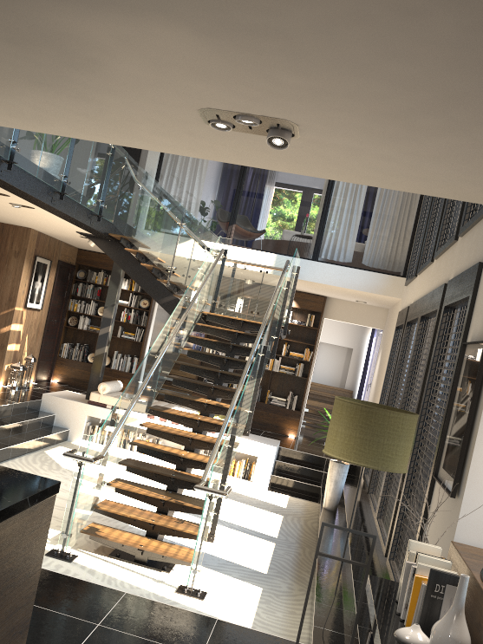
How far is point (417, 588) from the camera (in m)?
3.513
